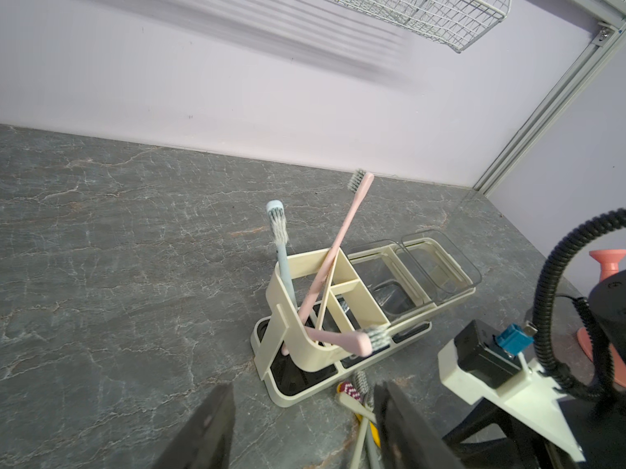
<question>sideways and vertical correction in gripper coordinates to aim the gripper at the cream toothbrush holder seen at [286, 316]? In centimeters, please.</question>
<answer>1.0 left, then 5.3 down</answer>
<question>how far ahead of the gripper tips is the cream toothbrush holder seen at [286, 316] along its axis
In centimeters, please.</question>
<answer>10.2</answer>
